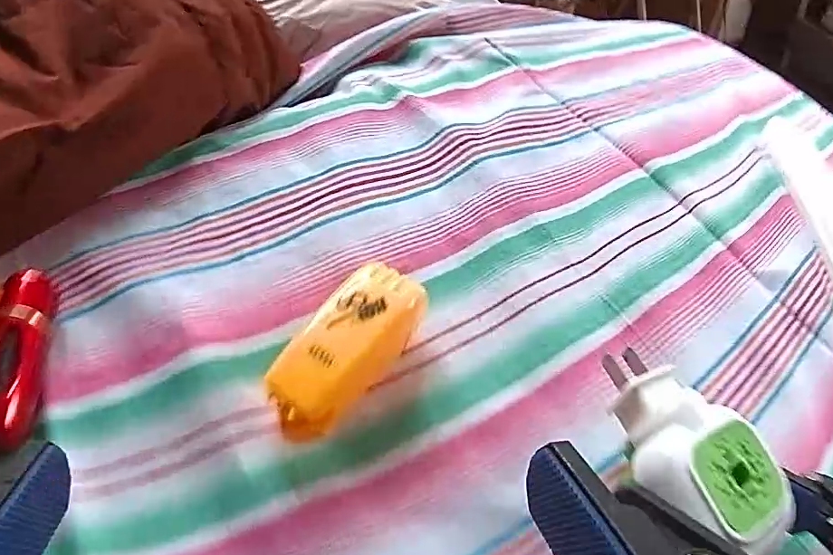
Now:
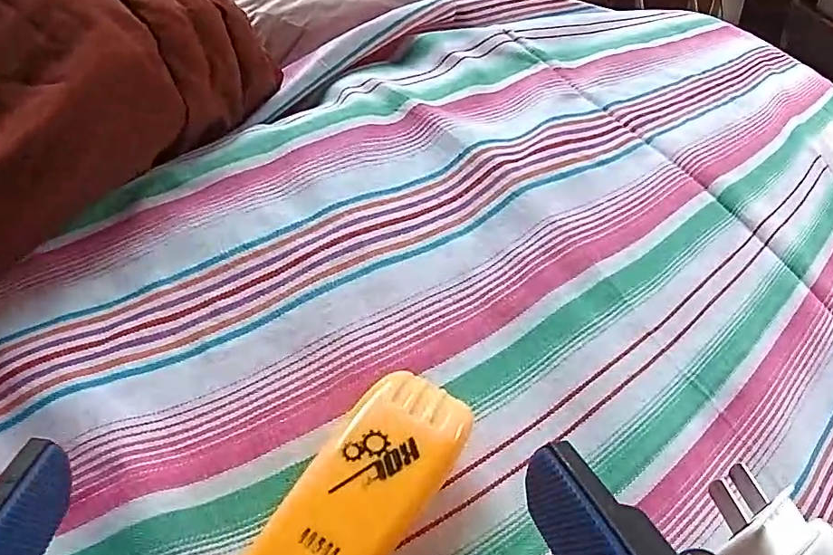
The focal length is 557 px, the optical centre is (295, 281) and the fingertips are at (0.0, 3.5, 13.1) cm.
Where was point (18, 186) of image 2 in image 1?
[97, 144]
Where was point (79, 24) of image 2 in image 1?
[146, 21]
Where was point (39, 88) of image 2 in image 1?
[115, 68]
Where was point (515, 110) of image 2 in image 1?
[485, 101]
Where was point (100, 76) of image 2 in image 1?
[163, 62]
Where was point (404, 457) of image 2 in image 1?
[376, 308]
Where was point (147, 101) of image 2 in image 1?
[197, 85]
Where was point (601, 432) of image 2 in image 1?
[527, 325]
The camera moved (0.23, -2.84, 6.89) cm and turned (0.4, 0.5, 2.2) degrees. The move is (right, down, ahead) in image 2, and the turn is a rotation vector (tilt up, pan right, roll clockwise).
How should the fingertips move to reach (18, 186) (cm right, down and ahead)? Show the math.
Match in image 1: (97, 144)
Lens distortion: too large to triangulate
Estimated depth: about 18.1 cm
Right of the camera: about -10.0 cm
Down from the camera: about -3.4 cm
Offset = (right, down, depth) - fingertips = (-10.0, -3.4, 18.1) - (0.0, 3.5, 13.1) = (-10.0, -6.9, 5.0) cm
Between the fingers? no
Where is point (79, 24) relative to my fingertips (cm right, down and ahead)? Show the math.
Match in image 1: (146, 21)
Lens distortion: too large to triangulate
Estimated depth: about 20.4 cm
Right of the camera: about -9.1 cm
Down from the camera: about -10.8 cm
Offset = (right, down, depth) - fingertips = (-9.1, -10.8, 20.4) - (0.0, 3.5, 13.1) = (-9.1, -14.3, 7.3) cm
Between the fingers? no
